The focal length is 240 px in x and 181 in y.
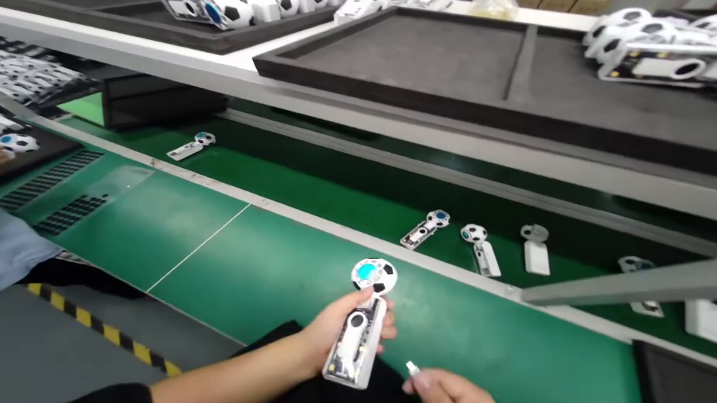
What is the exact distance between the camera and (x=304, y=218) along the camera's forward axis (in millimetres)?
700

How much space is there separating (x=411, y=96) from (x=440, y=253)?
597mm

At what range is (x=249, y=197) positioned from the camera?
30.00 inches

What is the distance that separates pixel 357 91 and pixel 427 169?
631 mm

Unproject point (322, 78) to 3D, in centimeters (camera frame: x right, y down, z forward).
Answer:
(-3.7, -17.1, 23.9)

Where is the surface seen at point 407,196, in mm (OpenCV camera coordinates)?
(253, -39, 1218)

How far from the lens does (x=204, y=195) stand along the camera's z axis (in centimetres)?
75.8

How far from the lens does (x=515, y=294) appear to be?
0.591 metres

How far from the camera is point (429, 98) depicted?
20.9 centimetres

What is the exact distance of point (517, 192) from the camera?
72.5 cm

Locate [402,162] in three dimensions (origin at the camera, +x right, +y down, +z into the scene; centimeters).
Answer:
(16.1, -19.2, 85.4)

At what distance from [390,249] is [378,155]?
0.459m

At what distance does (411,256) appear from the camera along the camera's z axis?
63.8 centimetres

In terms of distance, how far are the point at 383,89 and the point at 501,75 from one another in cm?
16.9

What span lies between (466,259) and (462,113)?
0.602 metres

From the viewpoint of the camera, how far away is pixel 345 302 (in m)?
0.307

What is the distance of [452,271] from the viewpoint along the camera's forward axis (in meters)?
0.616
